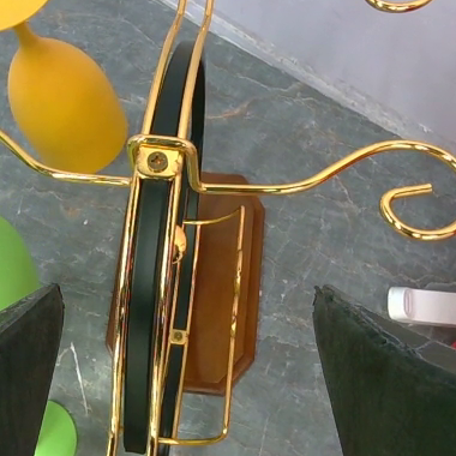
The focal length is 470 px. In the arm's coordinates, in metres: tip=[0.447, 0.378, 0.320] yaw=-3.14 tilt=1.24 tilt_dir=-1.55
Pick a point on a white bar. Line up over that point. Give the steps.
White bar: at (409, 305)
Where the gripper would land: (199, 375)
Gap right in the picture ≈ 0.189 m
Gap up in the picture ≈ 0.058 m
Picture right, in the arm's axes = (cos(yaw), sin(yaw)) = (cos(-3.14), sin(-3.14)) = (-1.000, -0.002)
Picture up, in the arm's axes = (-sin(yaw), cos(yaw)) = (0.002, -1.000)
Move = gap right * picture right + gap up * picture up = 0.189 * (-1.000, -0.002) + 0.058 * (0.002, -1.000) = (-0.189, -0.058) m
New position = tip + move = (0.447, 0.378) + (-0.189, -0.058) = (0.258, 0.320) m
Distance to move = sqrt((-0.189)^2 + (-0.058)^2) = 0.198 m
Lined up already (within 0.02 m)? 0.198 >= 0.02, so no
